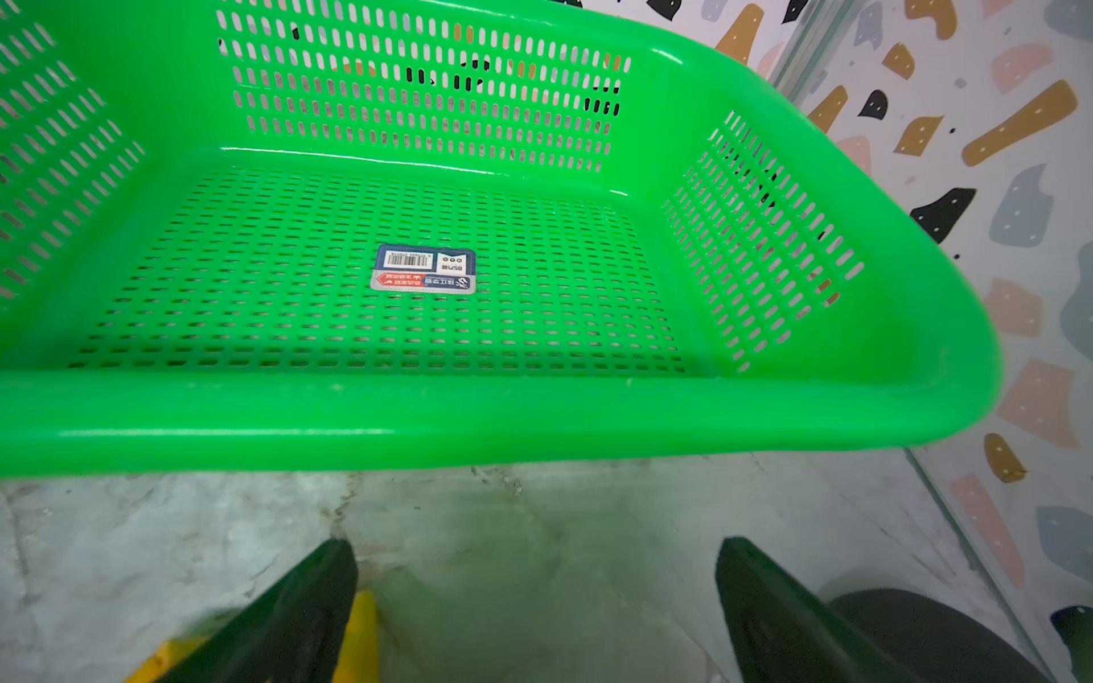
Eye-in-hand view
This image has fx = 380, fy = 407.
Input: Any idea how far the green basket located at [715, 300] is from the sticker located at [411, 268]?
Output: In the real scene, the green basket located at [715, 300] and the sticker located at [411, 268] are separated by 174 millimetres, point to point.
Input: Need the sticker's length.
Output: The longest side of the sticker is approximately 55 millimetres.
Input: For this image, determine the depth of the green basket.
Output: The green basket appears at a camera distance of 222 millimetres.
